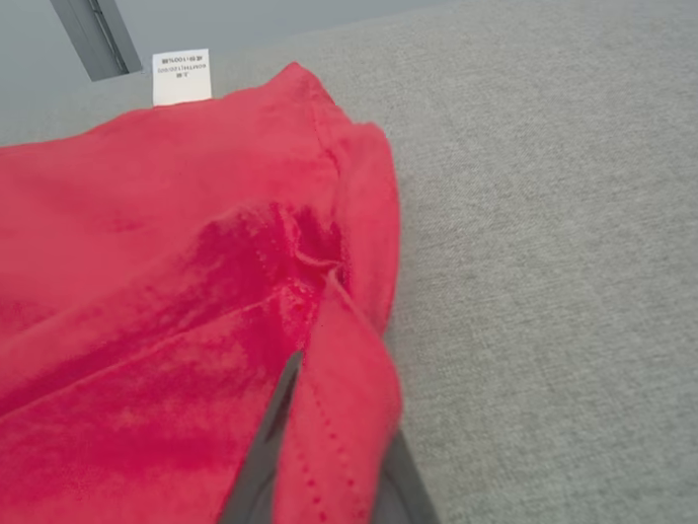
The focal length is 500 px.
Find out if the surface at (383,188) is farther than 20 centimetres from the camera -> No.
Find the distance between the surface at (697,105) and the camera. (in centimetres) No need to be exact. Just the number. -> 20
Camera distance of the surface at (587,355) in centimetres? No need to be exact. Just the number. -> 12
